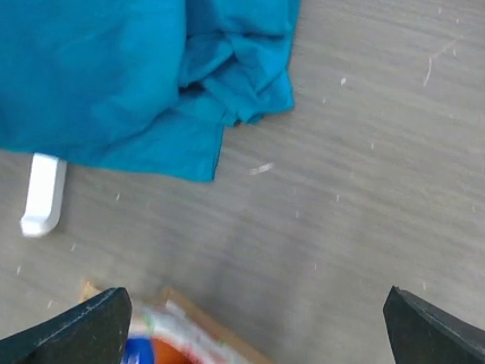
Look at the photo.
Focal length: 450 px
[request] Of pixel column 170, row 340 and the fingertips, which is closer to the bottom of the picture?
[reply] Pixel column 170, row 340
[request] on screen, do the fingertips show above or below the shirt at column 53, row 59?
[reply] Below
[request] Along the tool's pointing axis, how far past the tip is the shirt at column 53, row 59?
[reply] 25.0 centimetres
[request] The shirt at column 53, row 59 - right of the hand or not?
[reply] No
